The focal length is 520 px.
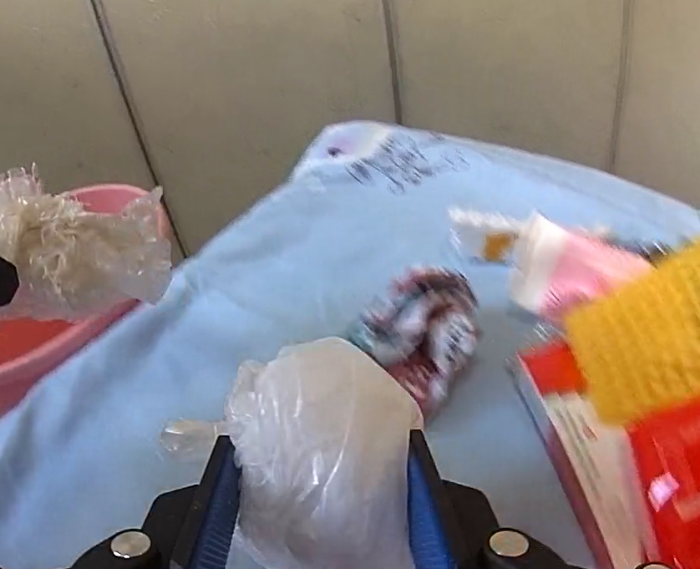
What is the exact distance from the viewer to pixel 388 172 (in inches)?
14.68

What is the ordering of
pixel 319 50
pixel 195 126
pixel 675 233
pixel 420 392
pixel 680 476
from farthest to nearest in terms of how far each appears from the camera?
1. pixel 195 126
2. pixel 319 50
3. pixel 675 233
4. pixel 420 392
5. pixel 680 476

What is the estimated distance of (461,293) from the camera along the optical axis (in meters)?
0.230

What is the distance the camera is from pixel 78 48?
2.028ft

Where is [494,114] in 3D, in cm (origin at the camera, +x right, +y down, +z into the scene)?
(23.5, -27.6, 77.8)

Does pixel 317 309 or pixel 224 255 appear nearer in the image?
pixel 317 309

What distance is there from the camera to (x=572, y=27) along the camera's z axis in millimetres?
683

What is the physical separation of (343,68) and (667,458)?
688 mm

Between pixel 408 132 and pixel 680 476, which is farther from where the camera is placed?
pixel 408 132

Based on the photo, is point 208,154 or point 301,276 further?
point 208,154

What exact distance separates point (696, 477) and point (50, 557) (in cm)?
26.6

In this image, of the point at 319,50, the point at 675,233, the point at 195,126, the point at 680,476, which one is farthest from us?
the point at 195,126

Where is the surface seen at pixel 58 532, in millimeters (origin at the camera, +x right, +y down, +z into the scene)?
(-137, 116, 194)

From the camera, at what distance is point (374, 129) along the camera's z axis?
405 mm

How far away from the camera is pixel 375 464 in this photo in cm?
10.5

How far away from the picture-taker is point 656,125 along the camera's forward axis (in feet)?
2.648

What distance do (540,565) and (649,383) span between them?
12.8cm

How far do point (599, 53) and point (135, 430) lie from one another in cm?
83.6

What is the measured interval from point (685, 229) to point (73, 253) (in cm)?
33.8

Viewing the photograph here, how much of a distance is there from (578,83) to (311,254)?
2.186ft

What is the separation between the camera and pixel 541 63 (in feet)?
2.375

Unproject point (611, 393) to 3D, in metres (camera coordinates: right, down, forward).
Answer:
(0.101, 0.040, 0.175)

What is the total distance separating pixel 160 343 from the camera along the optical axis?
28.0 centimetres
